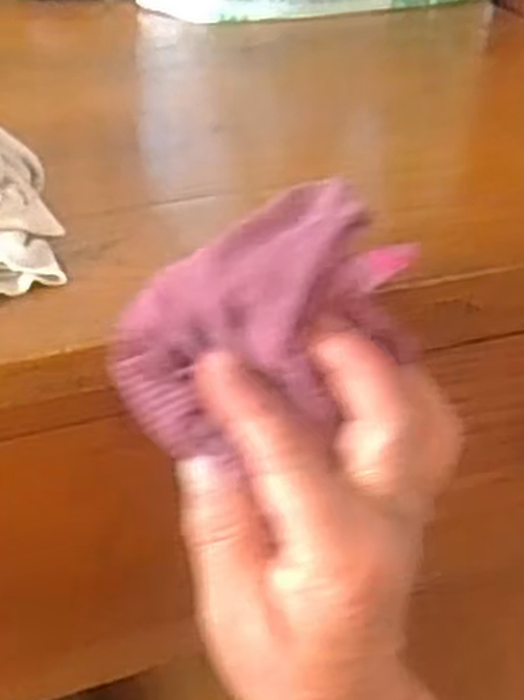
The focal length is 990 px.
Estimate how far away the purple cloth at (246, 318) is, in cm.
33.0
